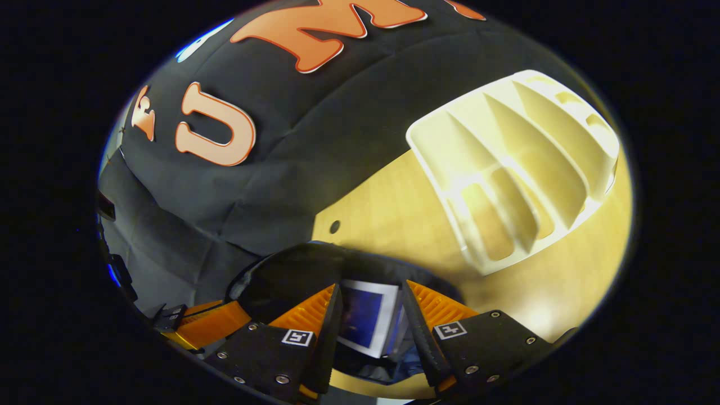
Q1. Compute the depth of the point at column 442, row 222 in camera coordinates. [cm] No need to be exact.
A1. 31 cm.

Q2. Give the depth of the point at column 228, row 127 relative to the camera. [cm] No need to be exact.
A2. 33 cm.

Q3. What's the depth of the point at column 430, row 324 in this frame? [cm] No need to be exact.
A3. 7 cm.

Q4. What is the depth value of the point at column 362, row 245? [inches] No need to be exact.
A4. 17 in.

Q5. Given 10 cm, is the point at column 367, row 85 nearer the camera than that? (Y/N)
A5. N.

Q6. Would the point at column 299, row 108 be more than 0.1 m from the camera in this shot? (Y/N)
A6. Y.

